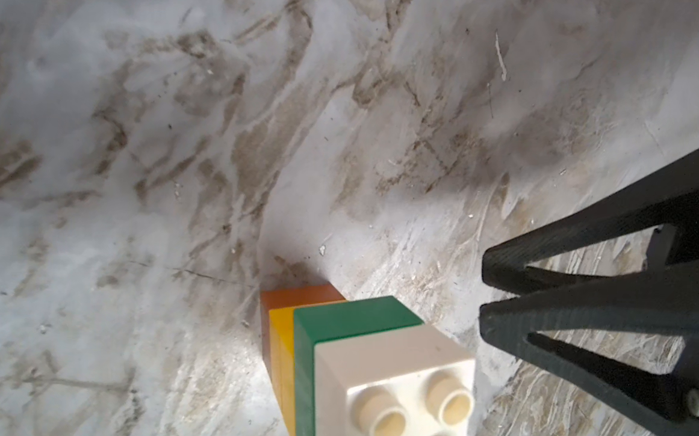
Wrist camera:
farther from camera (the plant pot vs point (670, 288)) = Can't see any plant pot.
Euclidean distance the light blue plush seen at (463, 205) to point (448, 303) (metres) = No light blue plush visible.
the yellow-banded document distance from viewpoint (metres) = Can't see any yellow-banded document.
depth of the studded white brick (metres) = 0.080
